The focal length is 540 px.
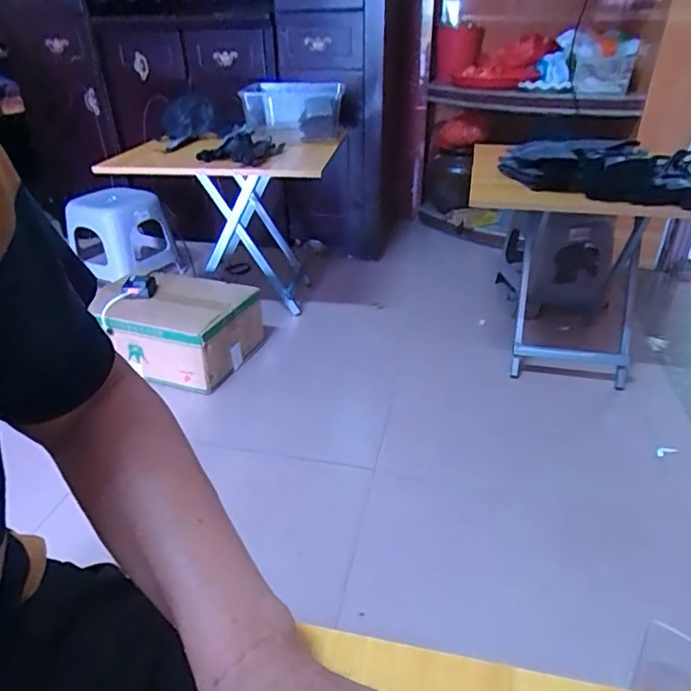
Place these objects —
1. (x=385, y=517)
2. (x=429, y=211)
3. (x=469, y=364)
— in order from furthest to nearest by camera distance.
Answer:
(x=429, y=211) → (x=469, y=364) → (x=385, y=517)

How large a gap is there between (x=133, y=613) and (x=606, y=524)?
1.000 m

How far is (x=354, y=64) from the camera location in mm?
1638

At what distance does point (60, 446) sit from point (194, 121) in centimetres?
146.8

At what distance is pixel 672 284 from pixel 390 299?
1100mm

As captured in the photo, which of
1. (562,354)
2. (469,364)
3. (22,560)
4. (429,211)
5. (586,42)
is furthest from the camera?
(429,211)

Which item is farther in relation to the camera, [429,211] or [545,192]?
[429,211]

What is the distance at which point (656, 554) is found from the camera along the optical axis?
1034 millimetres

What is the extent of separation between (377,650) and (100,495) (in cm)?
20.3

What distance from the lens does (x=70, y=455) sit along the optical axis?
38.1 cm

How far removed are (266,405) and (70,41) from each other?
141.2 cm

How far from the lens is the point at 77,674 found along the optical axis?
39.7 cm

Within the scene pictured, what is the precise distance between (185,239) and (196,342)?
843 mm

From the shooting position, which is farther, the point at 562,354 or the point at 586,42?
the point at 586,42

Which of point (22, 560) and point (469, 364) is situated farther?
point (469, 364)

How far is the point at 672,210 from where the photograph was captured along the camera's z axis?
1.067 meters

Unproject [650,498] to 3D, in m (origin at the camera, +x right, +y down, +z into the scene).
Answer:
(0.632, 0.316, 1.118)

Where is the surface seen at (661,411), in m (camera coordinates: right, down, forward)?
(0.766, 0.160, 1.305)

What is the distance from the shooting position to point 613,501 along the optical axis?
3.757 ft

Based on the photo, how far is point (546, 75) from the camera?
2064 millimetres

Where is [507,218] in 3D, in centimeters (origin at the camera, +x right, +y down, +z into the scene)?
(62.6, -49.3, 208.8)

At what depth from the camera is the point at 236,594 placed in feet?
0.975

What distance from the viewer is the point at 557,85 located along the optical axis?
76.84 inches
